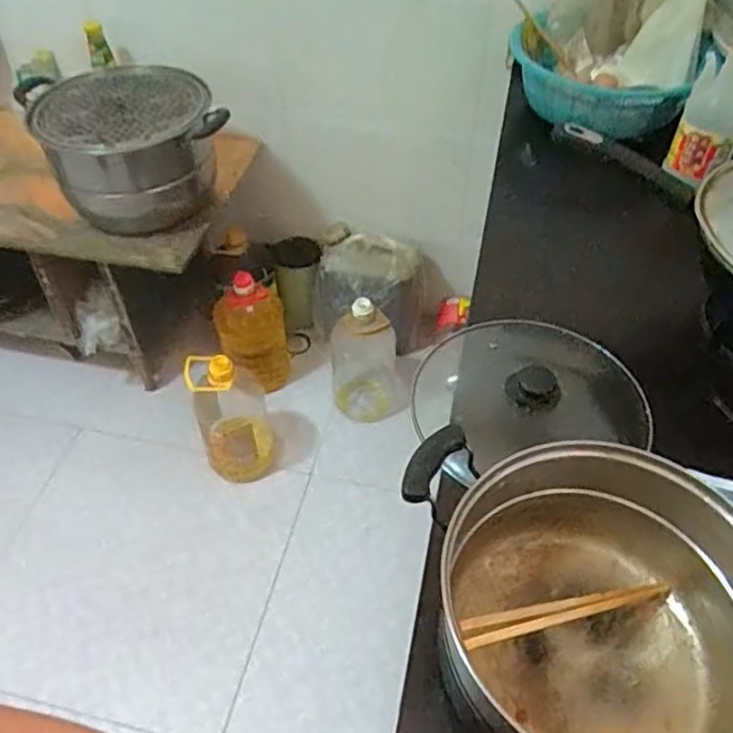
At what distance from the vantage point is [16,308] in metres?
1.63

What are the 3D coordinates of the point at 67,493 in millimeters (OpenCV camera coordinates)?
(-732, 311, 1632)

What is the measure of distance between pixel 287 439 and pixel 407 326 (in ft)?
1.39

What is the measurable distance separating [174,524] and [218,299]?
0.53 m

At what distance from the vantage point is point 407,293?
165.7 centimetres

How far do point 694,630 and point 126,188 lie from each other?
1178 millimetres

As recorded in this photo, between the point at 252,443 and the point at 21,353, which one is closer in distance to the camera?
the point at 252,443

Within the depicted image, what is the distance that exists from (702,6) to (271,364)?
1.13m

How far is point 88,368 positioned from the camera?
182.3 cm

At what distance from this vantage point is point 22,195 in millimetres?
1615

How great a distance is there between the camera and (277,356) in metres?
1.65

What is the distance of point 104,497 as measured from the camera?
1608mm

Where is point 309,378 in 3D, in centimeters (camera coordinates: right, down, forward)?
(-14.7, 3.1, 170.9)

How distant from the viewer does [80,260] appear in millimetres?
1387

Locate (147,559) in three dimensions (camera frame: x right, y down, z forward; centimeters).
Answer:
(-49.4, 43.7, 150.7)

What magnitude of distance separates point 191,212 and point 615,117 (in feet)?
2.71

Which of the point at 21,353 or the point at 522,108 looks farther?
the point at 21,353

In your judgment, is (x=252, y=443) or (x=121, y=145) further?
(x=252, y=443)

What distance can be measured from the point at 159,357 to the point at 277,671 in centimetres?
83.1

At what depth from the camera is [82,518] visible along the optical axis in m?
1.58

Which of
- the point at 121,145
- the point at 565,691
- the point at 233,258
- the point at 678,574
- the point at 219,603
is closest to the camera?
the point at 565,691

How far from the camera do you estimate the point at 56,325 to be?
5.452ft

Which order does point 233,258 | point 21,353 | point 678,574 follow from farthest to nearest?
point 21,353, point 233,258, point 678,574
